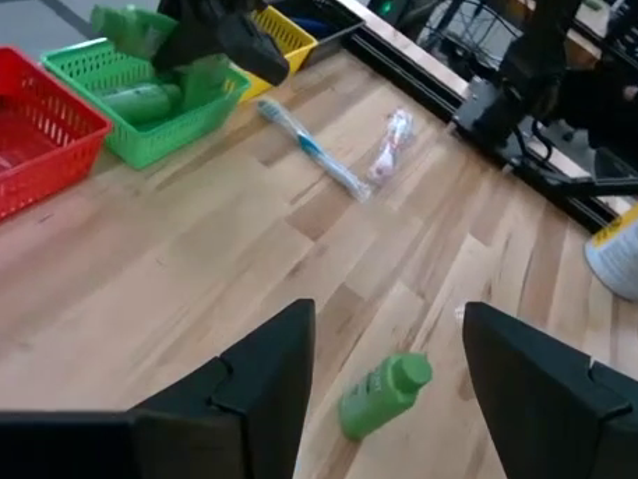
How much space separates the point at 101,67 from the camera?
1.405ft

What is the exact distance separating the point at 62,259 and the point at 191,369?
4.99 inches

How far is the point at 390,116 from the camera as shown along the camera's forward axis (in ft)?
2.143

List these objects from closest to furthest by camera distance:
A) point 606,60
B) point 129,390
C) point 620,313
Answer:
point 129,390
point 620,313
point 606,60

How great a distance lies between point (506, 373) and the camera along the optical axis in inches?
3.16

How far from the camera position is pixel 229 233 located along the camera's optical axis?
41.7 centimetres

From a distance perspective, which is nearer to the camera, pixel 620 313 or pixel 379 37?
pixel 620 313

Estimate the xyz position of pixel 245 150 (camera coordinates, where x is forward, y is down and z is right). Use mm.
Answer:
(492, -95, -78)

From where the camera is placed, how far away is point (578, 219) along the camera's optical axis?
0.685m

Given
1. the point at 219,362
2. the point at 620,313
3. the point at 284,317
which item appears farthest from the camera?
the point at 620,313

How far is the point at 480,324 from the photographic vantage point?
91 mm

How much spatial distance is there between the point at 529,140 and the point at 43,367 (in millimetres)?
734

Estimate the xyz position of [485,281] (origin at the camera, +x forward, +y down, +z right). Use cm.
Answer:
(51.2, 4.9, 19.3)

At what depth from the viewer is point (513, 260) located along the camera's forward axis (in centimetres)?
55.9

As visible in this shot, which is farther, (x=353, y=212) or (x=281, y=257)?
(x=353, y=212)

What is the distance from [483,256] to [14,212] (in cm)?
46.9

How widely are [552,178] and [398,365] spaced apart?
53.9cm

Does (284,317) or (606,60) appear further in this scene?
(606,60)

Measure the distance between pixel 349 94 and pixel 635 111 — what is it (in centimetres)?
176.8

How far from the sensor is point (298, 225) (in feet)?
1.492

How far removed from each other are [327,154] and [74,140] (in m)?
0.256

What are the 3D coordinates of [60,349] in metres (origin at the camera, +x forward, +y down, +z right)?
(0.306, 0.073, -0.170)

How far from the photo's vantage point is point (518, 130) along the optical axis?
2.318ft
